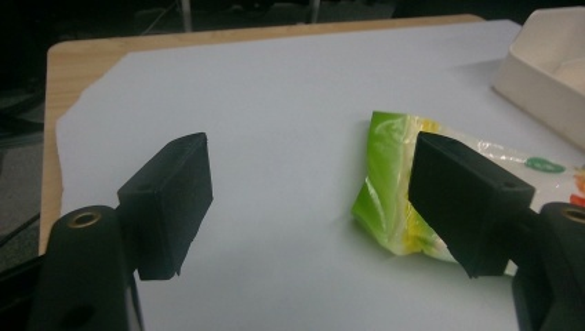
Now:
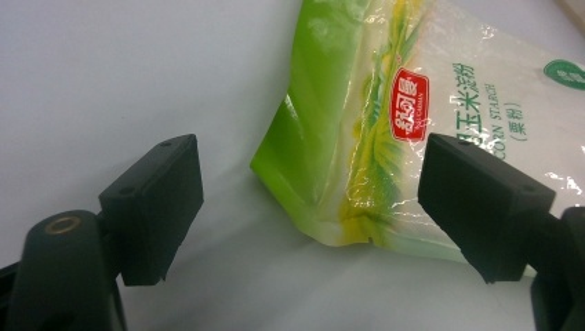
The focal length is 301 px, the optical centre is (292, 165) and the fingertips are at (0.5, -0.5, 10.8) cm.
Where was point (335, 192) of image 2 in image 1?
[401, 225]
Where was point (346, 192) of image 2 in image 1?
[405, 227]
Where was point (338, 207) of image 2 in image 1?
[401, 234]
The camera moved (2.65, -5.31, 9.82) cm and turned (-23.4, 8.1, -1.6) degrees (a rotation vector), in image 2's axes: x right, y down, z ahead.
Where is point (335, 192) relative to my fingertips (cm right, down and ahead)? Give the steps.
In image 1: (401, 225)
Lens distortion: small
Without the rotation = (401, 225) rotated by (23.4, -8.1, 1.6) degrees = (355, 103)
Parallax in y = 103 − 192 = -89 px
Pixels from centre = 103 − 165 = -62 px
Depth = (focal length × move down − pixels from centre × move ahead) / parallax = (301 × (-5.31) − (-62) × 9.82) / (-89) = (-1598.31 − (-608.84)) / (-89) = -989.47 / (-89) = 11.1 cm
Right of the camera = (x − centre x) × depth / focal length = (335 − 292) × 11.1 / 301 = 1.6 cm
Down from the camera = (y − centre y) × depth / focal length = (192 − 165) × 11.1 / 301 = 1.0 cm
From the fingertips = (right, down, depth) − fingertips = (1.6, 1.0, 11.1) − (0.5, -0.5, 10.8) = (1.1, 1.5, 0.3) cm
Would the fingertips close on that exact spot? maybe
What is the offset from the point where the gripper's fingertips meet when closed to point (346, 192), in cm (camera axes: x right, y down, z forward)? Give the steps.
In image 1: (405, 227)
Lens distortion: small
Without the rotation = (405, 227) rotated by (23.4, -8.1, 1.6) degrees = (358, 105)
Parallax in y = 105 − 192 = -87 px
Pixels from centre = 105 − 165 = -60 px
Depth = (focal length × move down − pixels from centre × move ahead) / parallax = (301 × (-5.31) − (-60) × 9.82) / (-87) = (-1598.31 − (-589.2)) / (-87) = -1009.11 / (-87) = 11.6 cm
Right of the camera = (x − centre x) × depth / focal length = (346 − 292) × 11.6 / 301 = 2.1 cm
Down from the camera = (y − centre y) × depth / focal length = (192 − 165) × 11.6 / 301 = 1.0 cm
From the fingertips = (right, down, depth) − fingertips = (2.1, 1.0, 11.6) − (0.5, -0.5, 10.8) = (1.6, 1.5, 0.8) cm
Would the fingertips close on that exact spot? maybe
